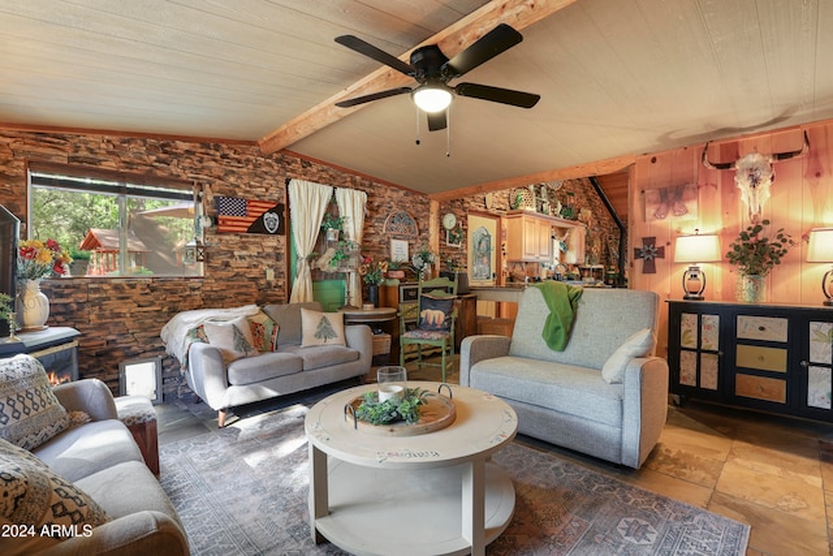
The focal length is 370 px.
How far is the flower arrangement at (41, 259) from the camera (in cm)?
252.9
